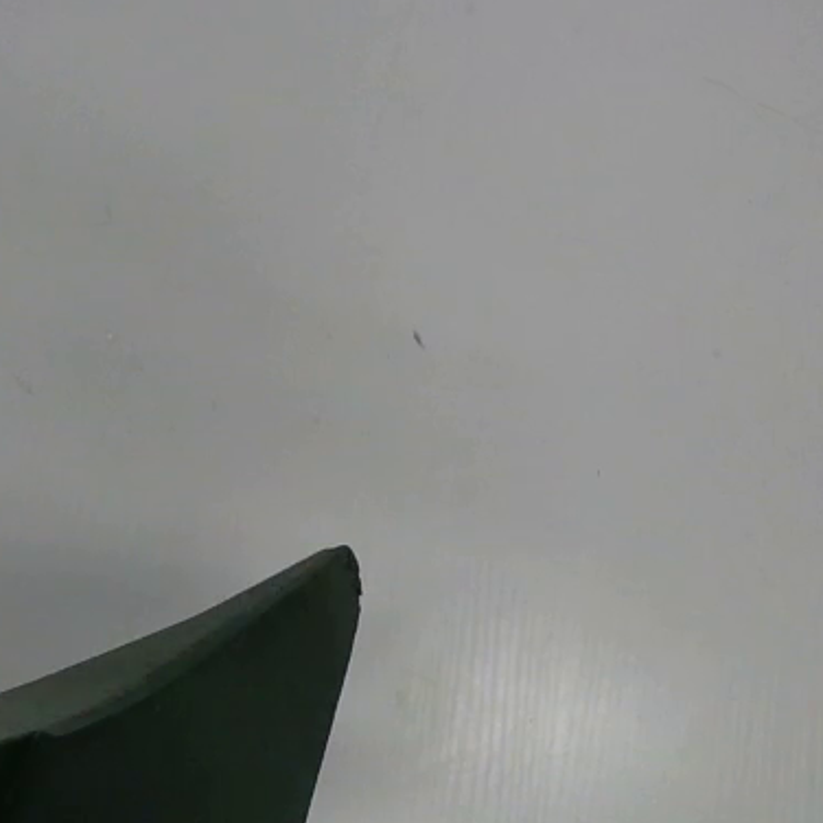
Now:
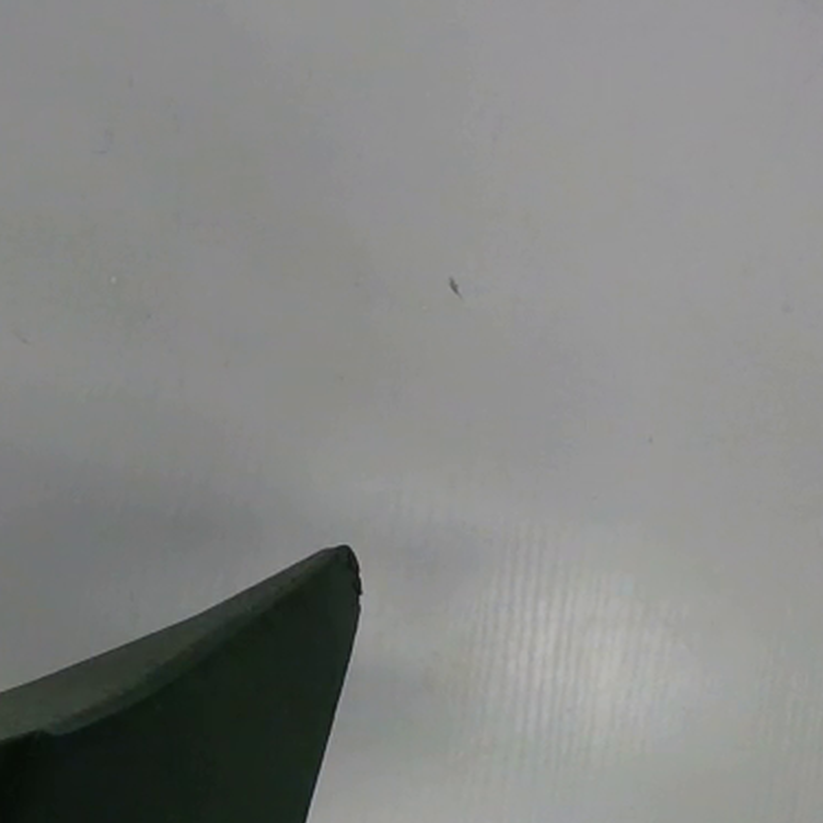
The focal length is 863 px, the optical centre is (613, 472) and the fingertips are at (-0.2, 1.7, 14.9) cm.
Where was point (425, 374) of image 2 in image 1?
[391, 416]
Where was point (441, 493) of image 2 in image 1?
[406, 521]
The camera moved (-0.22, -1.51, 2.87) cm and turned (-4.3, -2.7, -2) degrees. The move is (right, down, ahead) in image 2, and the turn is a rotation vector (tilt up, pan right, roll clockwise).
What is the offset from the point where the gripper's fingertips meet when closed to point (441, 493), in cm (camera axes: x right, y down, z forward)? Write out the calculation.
Match in image 1: (406, 521)
Lens distortion: small
With the camera's turn undone = (406, 521) rotated by (4.3, 2.7, 2) degrees = (448, 450)
Shift in y = 450 - 493 = -43 px
Pixels from centre = 450 - 472 = -22 px
Depth = (focal length * move down - pixels from centre * move ahead) / shift = (863 * (-1.51) - (-22) * 2.87) / (-43) = (-1303.13 - (-63.14)) / (-43) = -1239.99 / (-43) = 28.8 cm
Right of the camera = (x - centre x) * depth / focal length = (441 - 613) * 28.8 / 863 = -5.7 cm
Down from the camera = (y - centre y) * depth / focal length = (493 - 472) * 28.8 / 863 = 0.7 cm
From the fingertips = (right, down, depth) - fingertips = (-5.7, 0.7, 28.8) - (-0.2, 1.7, 14.9) = (-5.5, -1.0, 13.9) cm
Between the fingers? no
